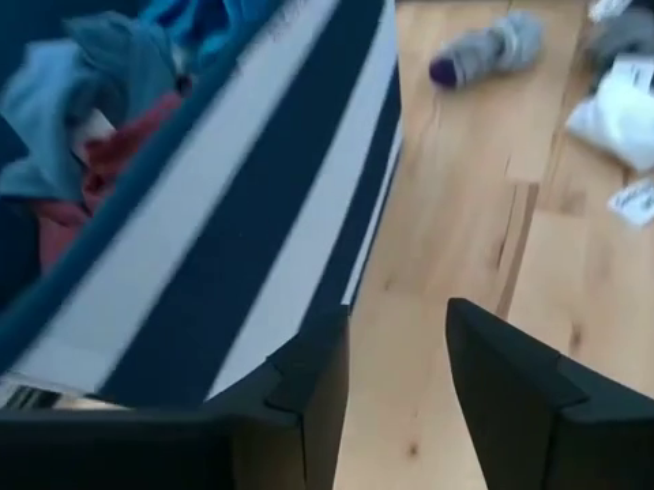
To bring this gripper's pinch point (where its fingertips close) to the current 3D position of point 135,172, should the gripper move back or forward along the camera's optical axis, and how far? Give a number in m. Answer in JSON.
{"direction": "forward", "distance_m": 0.032}

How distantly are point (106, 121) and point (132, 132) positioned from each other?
33 mm

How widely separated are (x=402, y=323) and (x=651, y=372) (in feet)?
0.58

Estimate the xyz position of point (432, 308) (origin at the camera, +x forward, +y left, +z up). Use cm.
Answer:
(35.4, -8.6, -5.2)

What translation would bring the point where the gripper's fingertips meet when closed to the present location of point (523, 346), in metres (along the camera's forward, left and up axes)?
(-0.031, -0.017, 0.002)

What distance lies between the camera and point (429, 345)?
1.109 feet

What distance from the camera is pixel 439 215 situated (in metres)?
0.40

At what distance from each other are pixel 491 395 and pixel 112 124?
295 millimetres

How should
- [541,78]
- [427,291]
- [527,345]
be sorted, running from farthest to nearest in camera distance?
[541,78] > [427,291] > [527,345]

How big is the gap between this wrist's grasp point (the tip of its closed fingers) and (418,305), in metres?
0.26

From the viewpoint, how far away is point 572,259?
341 mm

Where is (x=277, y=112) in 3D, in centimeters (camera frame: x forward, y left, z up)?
(20.4, 2.2, 6.1)

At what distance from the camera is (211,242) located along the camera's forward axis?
0.579 feet

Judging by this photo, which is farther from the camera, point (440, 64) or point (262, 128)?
point (440, 64)

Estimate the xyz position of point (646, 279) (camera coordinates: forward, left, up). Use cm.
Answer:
(31.4, -24.2, -2.6)

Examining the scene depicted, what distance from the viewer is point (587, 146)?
39.8cm

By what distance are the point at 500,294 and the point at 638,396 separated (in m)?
0.30

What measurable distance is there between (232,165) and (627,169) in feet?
1.19

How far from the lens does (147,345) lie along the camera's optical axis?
15.5 centimetres

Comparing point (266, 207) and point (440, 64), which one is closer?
point (266, 207)

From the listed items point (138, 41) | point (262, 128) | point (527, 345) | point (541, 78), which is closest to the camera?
point (527, 345)

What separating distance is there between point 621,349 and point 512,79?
31.6cm

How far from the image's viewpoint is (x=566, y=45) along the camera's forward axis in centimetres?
48.2

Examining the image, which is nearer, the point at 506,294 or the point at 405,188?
the point at 506,294

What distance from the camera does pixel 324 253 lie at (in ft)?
0.96

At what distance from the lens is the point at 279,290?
24.1cm

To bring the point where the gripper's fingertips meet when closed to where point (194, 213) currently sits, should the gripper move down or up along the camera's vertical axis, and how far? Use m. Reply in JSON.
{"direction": "up", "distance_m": 0.032}
